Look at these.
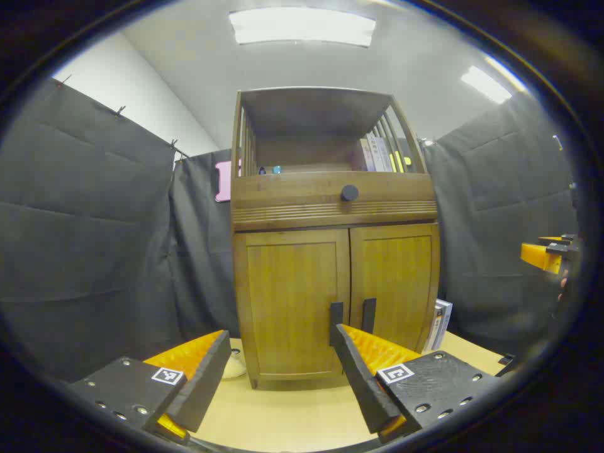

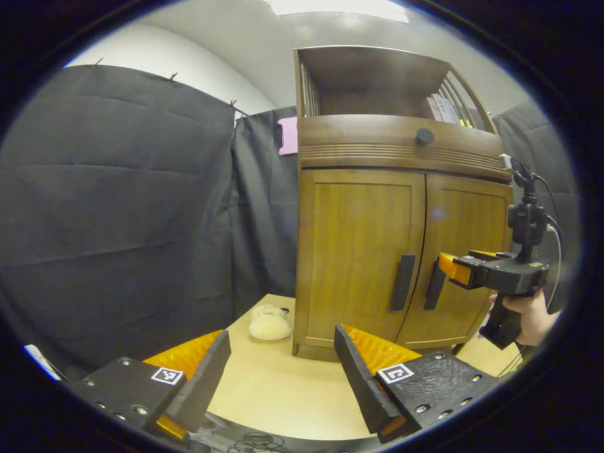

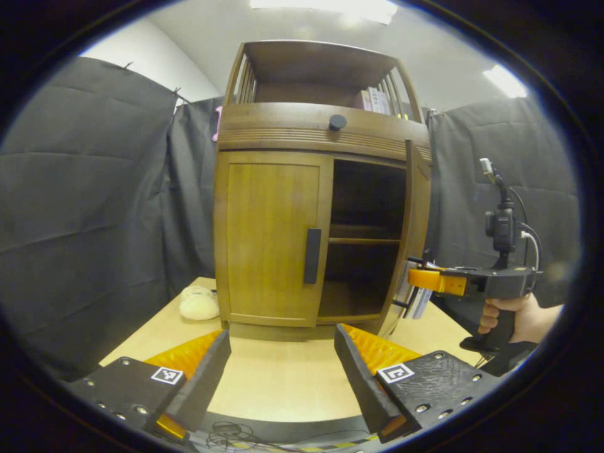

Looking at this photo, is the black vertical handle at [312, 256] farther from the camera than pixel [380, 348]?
Yep
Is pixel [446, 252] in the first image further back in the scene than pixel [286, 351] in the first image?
Yep
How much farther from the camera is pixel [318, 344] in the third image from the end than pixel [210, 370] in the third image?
369 mm
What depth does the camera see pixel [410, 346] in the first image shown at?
466 mm
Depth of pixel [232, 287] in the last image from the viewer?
403 mm
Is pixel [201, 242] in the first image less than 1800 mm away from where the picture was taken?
Yep
